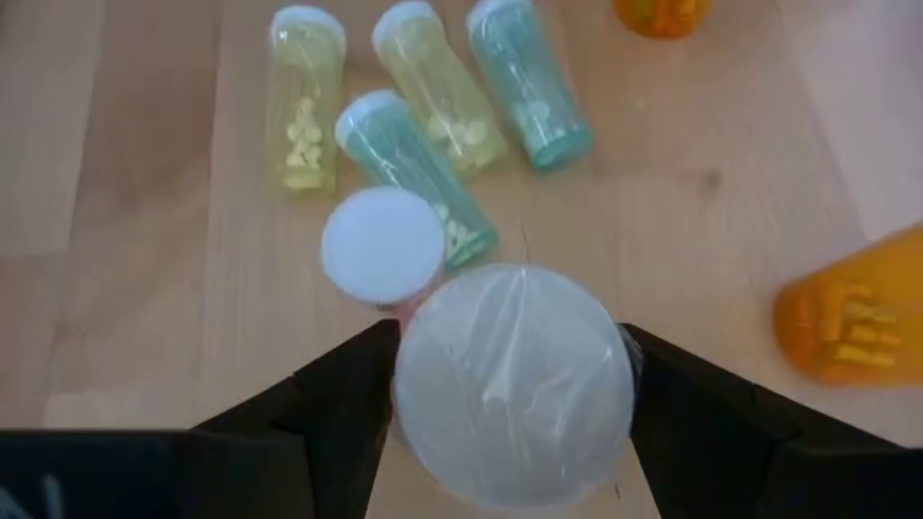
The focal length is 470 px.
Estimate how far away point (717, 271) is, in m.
0.163
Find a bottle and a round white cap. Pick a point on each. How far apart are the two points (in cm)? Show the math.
Bottle: pixel (306, 30), depth ≈ 16.3 cm
Round white cap: pixel (372, 100), depth ≈ 15.2 cm
Difference across the image ≈ 3.8 cm
Depth difference = 16.3 − 15.2 = 1.1 cm
Total distance = √(difference across the image² + depth difference²) = √(3.8² + 1.1²) = 4.0 cm
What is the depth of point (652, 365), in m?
0.085
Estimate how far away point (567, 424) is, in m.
0.084
